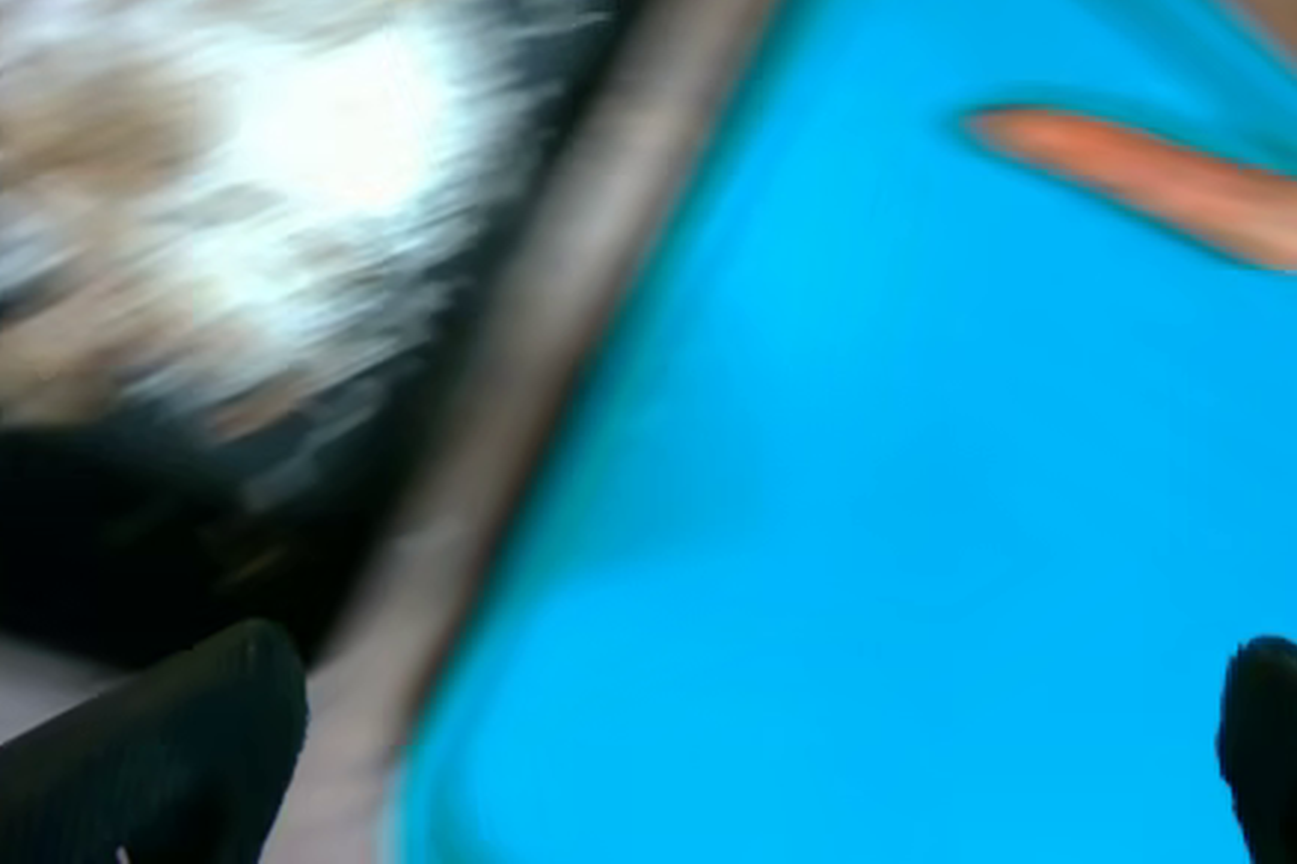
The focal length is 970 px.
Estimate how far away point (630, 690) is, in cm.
24.6
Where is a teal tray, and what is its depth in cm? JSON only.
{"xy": [989, 452], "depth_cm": 27.2}
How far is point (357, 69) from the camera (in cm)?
19.6
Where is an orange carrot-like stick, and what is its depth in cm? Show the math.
Pixel: (1233, 206)
Edge pixels: (1155, 218), (1178, 147)
Apparent span = sqrt((1178 - 1155)^2 + (218 - 147)^2) = 75 px
Actual span ≈ 2.0 cm
Depth = focal length * actual span / apparent span = 970 * 2.0 / 75 = 25.9 cm
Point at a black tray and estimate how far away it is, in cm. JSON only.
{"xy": [105, 550], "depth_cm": 19.8}
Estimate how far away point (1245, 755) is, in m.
0.09
